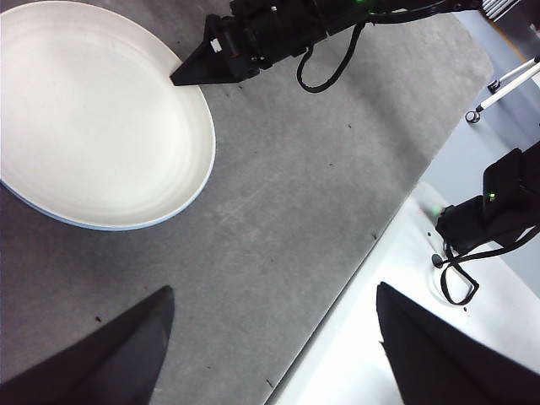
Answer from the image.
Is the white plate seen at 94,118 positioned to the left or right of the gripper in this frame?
left
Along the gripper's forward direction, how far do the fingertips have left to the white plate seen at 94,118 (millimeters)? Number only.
223
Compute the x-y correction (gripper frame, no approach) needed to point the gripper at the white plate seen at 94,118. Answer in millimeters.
left by 154, then up by 24
